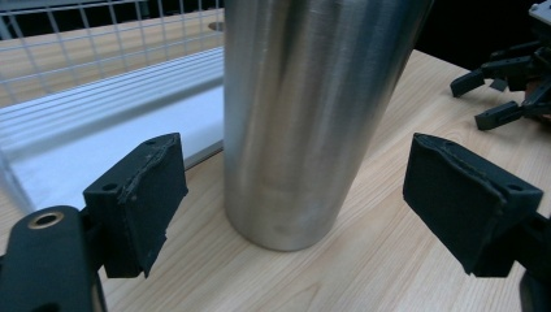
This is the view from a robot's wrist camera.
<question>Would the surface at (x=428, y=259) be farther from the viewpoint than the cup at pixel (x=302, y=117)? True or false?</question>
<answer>true</answer>
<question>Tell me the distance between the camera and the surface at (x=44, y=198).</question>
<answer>181 millimetres</answer>
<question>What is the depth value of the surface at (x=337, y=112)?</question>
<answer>120 millimetres</answer>
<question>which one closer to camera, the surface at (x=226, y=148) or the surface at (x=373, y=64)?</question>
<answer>the surface at (x=373, y=64)</answer>
